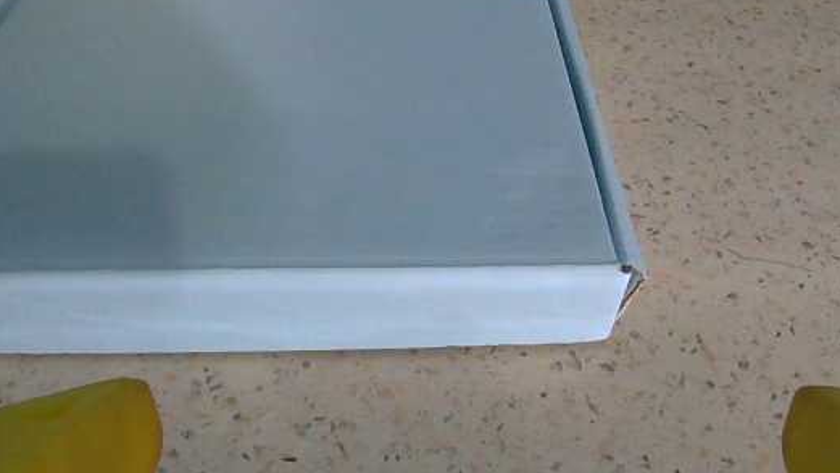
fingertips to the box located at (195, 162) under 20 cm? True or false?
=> true
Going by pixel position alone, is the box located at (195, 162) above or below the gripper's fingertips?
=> above
